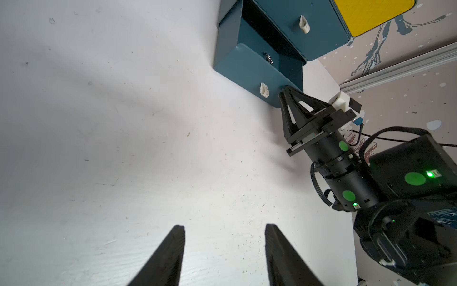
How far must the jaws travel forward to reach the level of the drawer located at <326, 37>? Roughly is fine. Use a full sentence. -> Looking down the gripper's axis, the fingertips are behind the drawer located at <326, 37> by 26 cm.
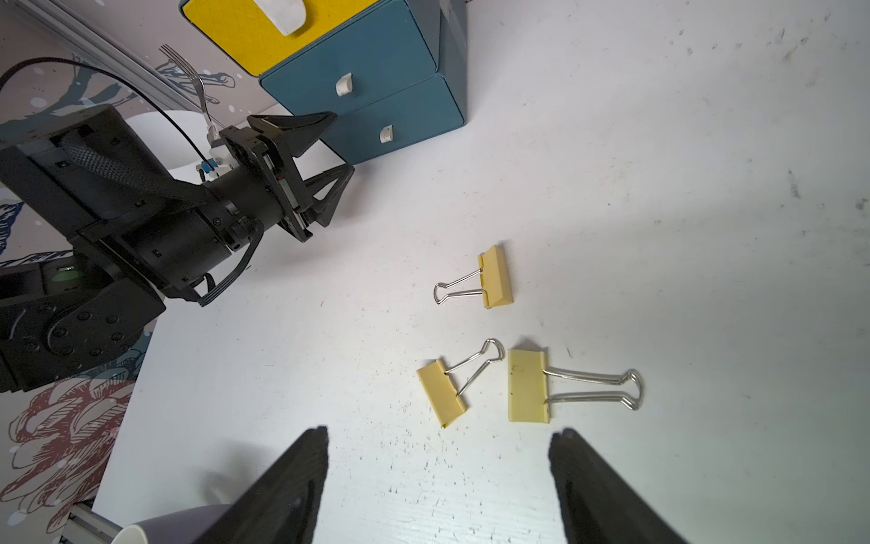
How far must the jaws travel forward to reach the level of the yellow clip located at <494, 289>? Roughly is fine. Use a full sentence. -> Looking down the gripper's axis, the fingertips are behind the yellow clip located at <494, 289> by 18 cm.
